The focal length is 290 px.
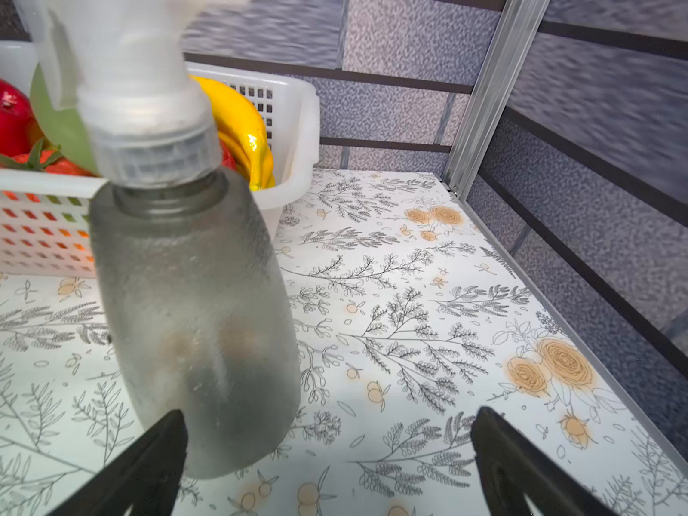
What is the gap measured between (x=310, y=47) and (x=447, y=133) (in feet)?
0.848

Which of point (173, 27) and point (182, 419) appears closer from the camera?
point (173, 27)

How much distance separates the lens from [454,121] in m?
0.490

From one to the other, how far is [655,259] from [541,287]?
0.120 m

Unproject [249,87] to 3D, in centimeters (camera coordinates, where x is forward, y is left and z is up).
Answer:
(34.5, 11.5, 19.3)

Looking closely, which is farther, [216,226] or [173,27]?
[216,226]

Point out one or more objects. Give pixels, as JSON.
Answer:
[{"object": "clear nozzle", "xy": [133, 90]}]

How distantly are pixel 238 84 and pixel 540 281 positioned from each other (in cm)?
43.8

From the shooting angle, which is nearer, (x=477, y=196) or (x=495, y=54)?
(x=495, y=54)

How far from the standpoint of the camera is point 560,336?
263mm

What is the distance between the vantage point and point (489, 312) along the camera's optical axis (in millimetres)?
271

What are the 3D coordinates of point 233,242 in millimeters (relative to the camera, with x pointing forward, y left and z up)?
(95, 37, 5)

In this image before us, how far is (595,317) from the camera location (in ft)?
1.037

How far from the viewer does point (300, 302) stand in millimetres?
244

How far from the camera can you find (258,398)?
0.134 metres

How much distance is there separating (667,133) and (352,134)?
34.2cm

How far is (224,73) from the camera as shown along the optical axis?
337 mm

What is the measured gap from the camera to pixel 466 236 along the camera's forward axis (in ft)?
1.172
